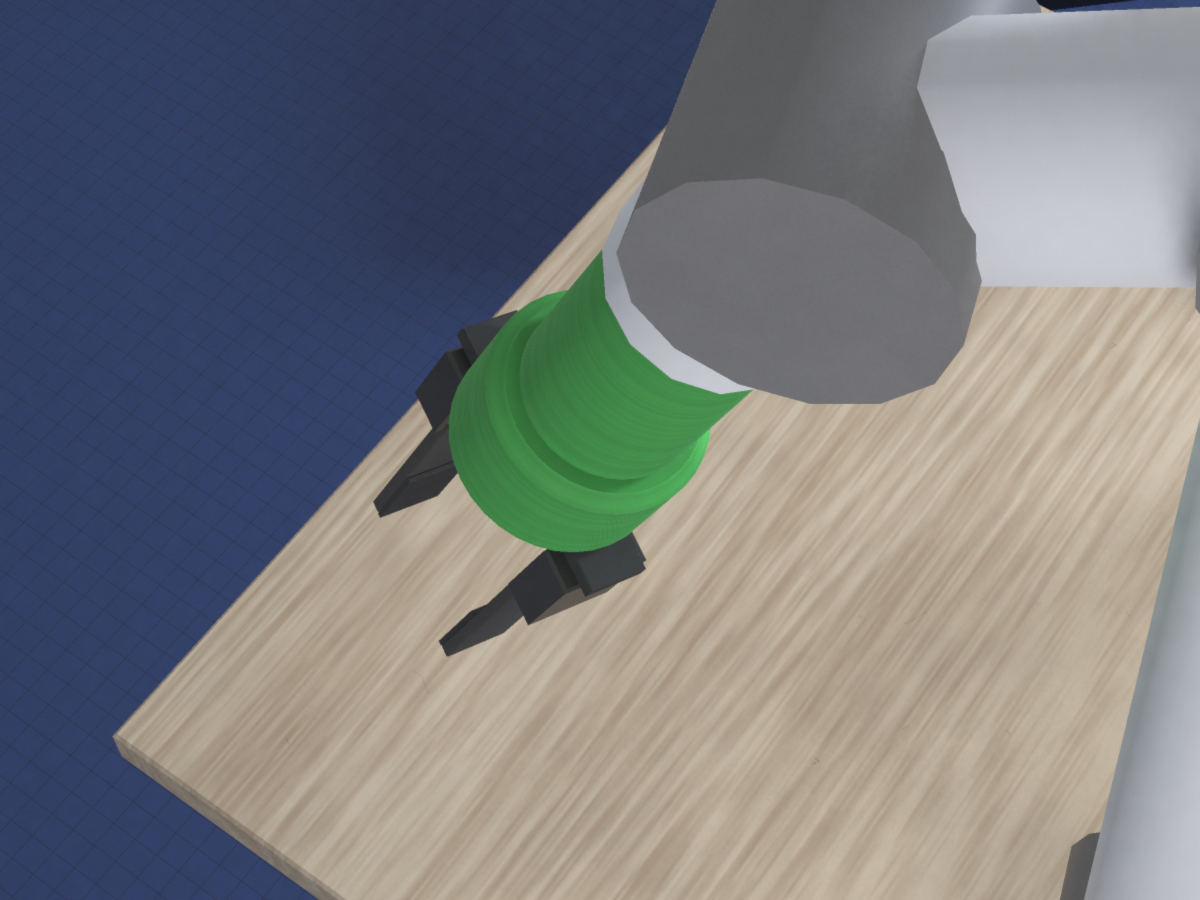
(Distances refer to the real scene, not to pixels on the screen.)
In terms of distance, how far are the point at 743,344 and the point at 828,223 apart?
0.171 feet

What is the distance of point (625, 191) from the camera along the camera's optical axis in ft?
4.175

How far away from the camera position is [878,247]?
43.2 centimetres

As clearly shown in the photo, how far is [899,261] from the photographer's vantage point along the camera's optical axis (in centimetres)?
43.4

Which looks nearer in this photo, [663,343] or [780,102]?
[780,102]

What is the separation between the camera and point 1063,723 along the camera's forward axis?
1092mm

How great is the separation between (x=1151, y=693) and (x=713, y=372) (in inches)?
7.63

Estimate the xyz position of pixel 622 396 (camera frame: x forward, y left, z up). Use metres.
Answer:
(0.545, -0.006, 0.014)

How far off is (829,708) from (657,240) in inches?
26.57

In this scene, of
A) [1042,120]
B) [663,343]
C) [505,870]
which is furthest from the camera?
[505,870]

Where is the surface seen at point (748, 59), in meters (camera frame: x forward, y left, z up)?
(0.450, -0.031, 0.083)

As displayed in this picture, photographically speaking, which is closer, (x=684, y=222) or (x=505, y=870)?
(x=684, y=222)

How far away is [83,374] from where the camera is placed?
2269 mm

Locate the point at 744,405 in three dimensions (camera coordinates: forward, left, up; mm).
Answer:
(1193, -81, 25)

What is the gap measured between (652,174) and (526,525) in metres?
0.180

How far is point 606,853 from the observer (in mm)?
1055

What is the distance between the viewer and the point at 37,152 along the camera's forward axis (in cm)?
242.8

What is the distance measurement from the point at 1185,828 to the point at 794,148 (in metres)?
0.324

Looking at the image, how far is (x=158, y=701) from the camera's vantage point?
109.8 centimetres

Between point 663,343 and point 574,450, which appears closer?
point 663,343

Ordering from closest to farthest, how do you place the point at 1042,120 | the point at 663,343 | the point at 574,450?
the point at 1042,120 → the point at 663,343 → the point at 574,450

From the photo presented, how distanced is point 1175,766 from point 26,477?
1.745 metres

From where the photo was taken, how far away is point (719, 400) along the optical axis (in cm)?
54.0
